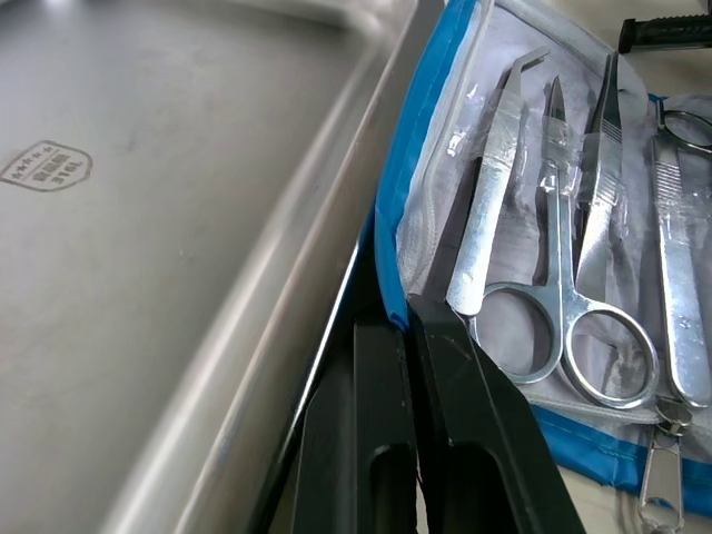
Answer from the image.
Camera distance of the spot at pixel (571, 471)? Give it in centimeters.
9.7

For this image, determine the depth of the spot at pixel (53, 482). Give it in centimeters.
8.5

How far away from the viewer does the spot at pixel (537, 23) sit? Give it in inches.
6.5

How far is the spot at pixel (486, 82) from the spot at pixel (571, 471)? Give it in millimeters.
116

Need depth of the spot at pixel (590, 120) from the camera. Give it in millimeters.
149

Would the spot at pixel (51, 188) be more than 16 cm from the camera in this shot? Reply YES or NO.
NO

